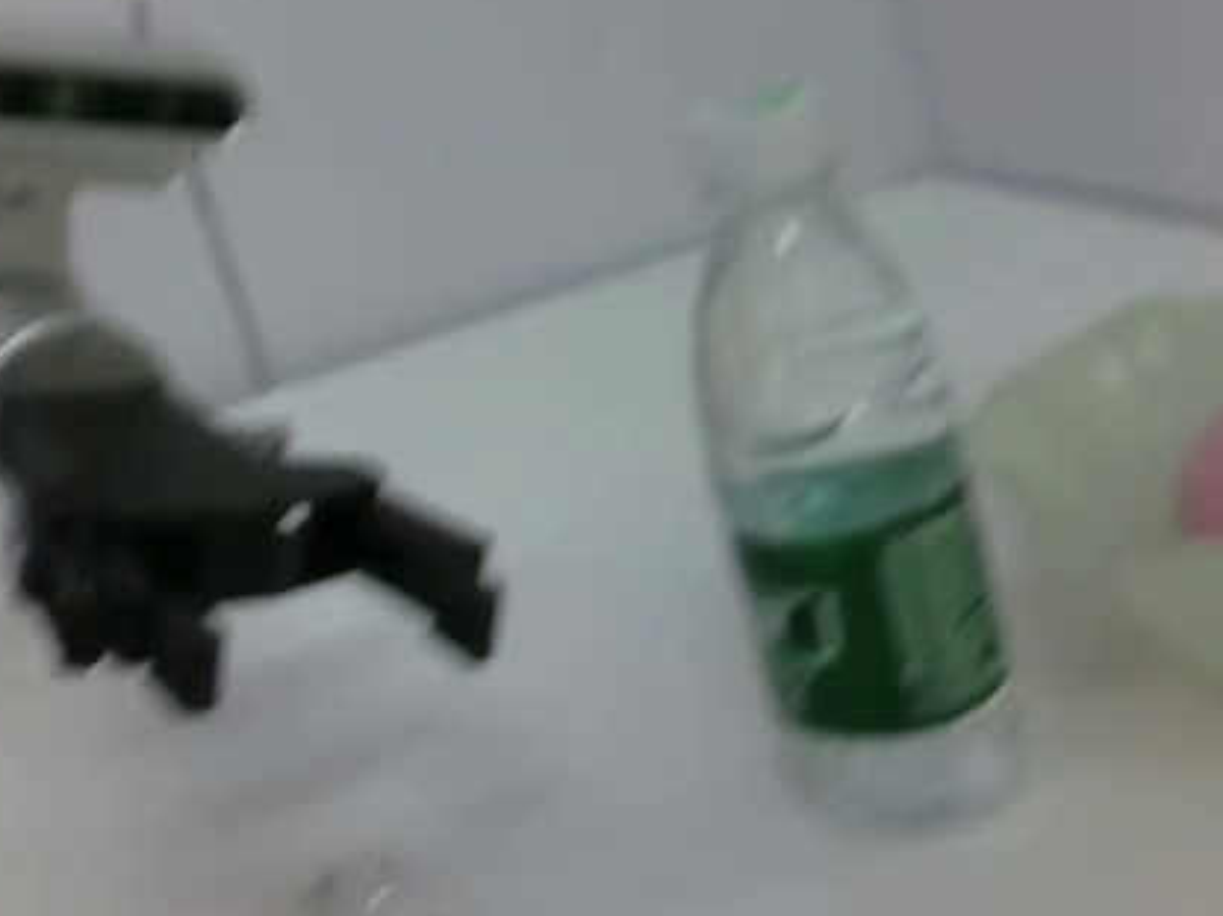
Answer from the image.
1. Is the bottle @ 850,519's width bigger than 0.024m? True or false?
True
